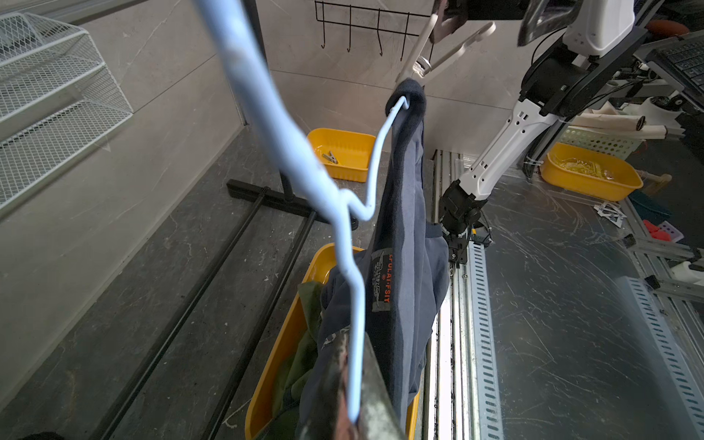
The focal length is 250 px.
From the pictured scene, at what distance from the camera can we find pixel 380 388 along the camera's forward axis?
71 mm

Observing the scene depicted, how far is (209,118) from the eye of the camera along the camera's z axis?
787 millimetres

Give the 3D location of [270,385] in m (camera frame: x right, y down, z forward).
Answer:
(-0.135, 0.275, 0.411)

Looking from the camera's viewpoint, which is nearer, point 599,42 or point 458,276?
point 599,42

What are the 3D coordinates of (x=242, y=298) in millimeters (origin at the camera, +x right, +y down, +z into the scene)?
(-240, 182, 544)

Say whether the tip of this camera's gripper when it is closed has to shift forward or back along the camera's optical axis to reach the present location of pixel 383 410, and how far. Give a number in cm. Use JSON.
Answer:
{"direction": "back", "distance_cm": 3.2}

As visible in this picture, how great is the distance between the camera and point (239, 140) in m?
0.88

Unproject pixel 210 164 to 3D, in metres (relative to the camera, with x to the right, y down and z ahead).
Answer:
(-0.456, -0.137, 0.798)

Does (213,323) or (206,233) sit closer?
(213,323)

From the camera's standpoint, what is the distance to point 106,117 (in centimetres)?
43.9

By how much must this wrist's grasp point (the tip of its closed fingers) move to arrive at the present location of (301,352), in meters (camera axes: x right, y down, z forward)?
(-0.086, 0.177, 0.325)

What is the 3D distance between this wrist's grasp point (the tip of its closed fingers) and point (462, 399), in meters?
0.49

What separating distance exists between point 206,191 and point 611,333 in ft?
3.45

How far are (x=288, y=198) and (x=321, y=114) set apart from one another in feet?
1.26

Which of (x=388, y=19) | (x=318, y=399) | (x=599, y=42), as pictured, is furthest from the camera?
(x=388, y=19)

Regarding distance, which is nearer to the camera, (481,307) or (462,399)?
(462,399)

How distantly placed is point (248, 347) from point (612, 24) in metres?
0.75

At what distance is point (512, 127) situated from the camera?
1.490ft

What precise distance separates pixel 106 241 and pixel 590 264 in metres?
1.17

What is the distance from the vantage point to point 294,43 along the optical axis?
0.75m

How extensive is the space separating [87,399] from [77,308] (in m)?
0.19

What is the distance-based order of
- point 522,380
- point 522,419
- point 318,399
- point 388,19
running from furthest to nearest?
1. point 388,19
2. point 522,380
3. point 522,419
4. point 318,399

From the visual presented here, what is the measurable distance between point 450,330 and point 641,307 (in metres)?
0.46

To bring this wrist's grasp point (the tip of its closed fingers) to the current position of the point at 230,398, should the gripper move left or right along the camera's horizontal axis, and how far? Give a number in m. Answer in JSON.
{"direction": "left", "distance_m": 0.215}

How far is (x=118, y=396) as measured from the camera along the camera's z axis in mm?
434

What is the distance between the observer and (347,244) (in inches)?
2.87

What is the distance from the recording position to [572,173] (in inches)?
28.92
